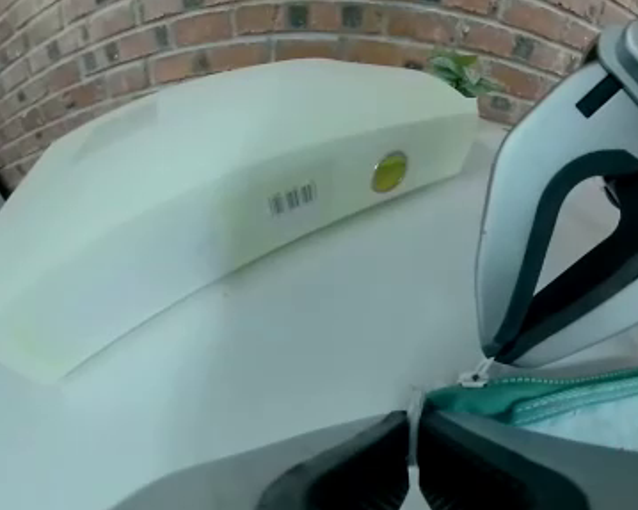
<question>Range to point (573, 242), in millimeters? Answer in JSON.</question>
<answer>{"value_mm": 149}</answer>
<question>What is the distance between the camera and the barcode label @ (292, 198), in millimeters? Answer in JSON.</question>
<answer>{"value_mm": 141}</answer>
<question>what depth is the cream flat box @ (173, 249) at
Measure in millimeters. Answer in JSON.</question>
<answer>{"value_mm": 127}</answer>
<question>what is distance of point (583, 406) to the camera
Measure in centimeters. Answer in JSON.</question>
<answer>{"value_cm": 6.6}</answer>
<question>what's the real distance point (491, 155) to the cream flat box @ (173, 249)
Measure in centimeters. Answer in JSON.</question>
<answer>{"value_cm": 29.5}</answer>
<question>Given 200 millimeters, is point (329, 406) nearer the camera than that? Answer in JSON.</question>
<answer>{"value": true}</answer>
